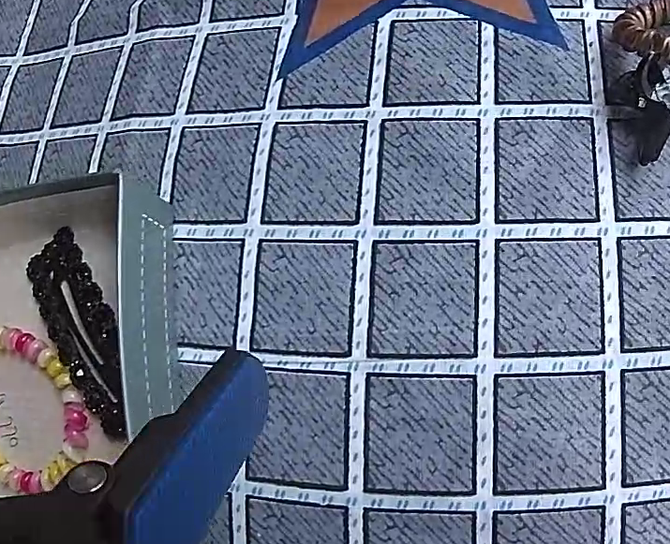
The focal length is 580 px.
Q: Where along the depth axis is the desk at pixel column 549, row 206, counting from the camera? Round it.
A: Seen from the camera, the desk at pixel column 549, row 206 lies at a depth of 18 cm.
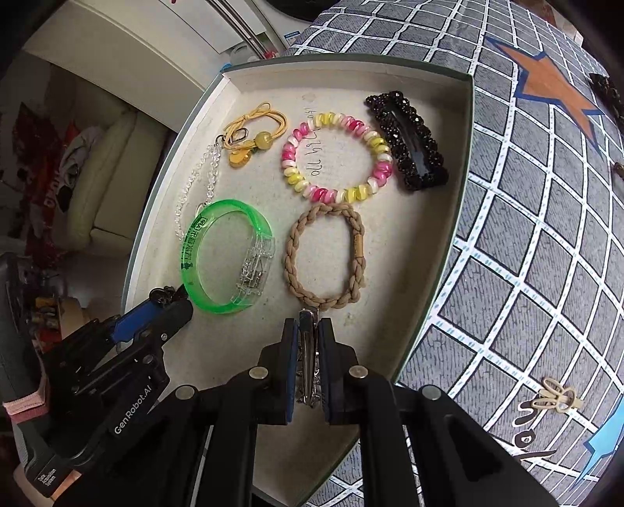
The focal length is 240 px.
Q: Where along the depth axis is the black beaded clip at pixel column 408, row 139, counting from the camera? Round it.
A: Seen from the camera, the black beaded clip at pixel column 408, row 139 lies at a depth of 12 cm.
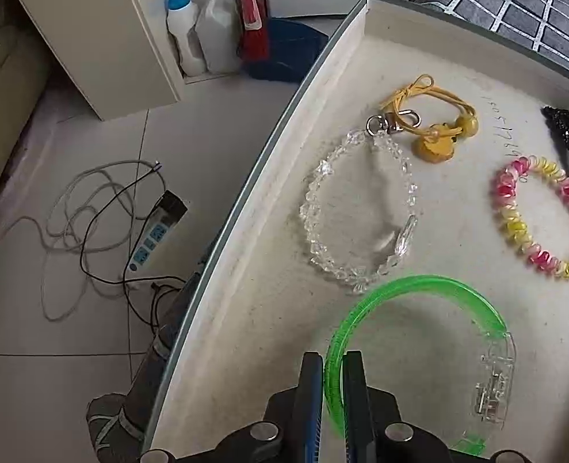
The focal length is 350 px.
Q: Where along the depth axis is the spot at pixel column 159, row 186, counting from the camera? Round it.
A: Seen from the camera, the spot at pixel column 159, row 186 lies at a depth of 86 cm.
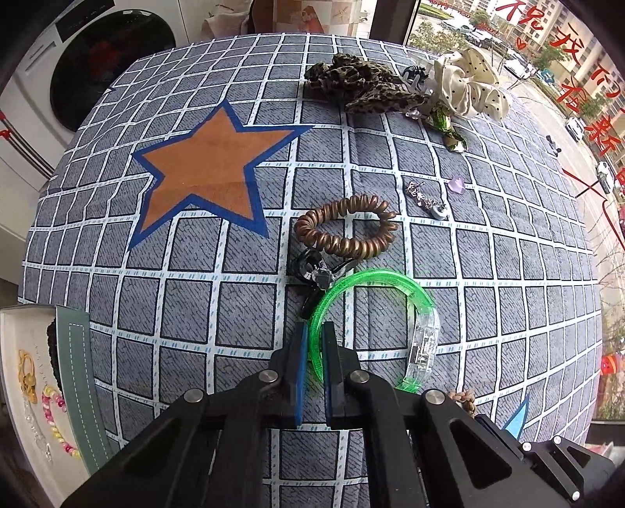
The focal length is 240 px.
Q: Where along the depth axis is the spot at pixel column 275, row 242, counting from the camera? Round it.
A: Seen from the camera, the spot at pixel column 275, row 242 lies at a depth of 15 cm.
